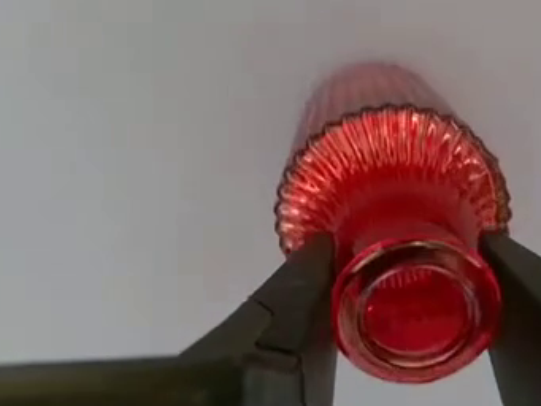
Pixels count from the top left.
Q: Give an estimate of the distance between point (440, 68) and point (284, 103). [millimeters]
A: 63
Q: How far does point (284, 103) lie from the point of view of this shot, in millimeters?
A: 208
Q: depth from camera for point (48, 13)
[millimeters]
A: 213
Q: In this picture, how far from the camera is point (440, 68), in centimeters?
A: 19.4
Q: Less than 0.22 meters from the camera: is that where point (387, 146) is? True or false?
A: true
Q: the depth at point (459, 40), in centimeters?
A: 18.9
